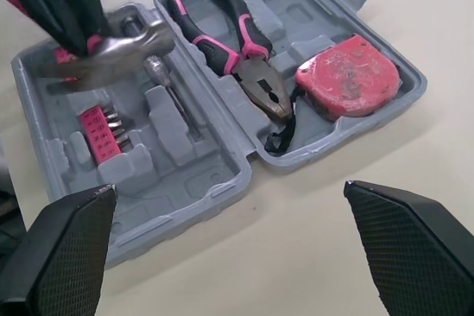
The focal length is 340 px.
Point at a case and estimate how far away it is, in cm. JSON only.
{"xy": [175, 180], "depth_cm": 21.7}
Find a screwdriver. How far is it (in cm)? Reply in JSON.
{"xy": [156, 69], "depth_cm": 25.9}
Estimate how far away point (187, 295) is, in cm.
19.2
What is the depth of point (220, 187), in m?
0.200
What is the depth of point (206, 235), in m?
0.208
